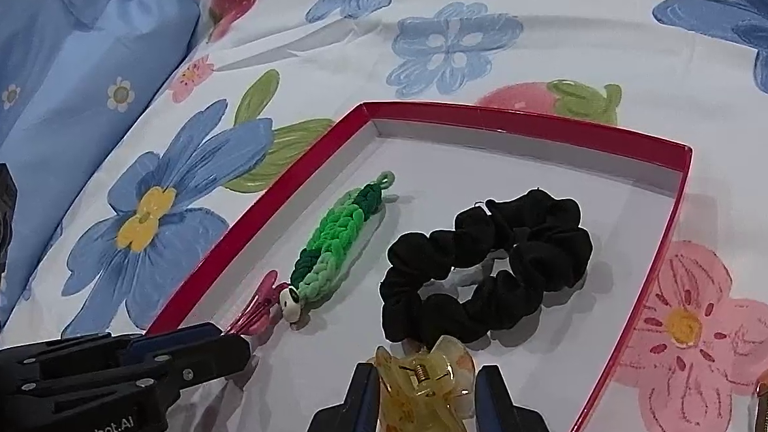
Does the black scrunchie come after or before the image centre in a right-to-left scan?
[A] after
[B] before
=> B
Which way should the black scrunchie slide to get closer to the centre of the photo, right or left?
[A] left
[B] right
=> A
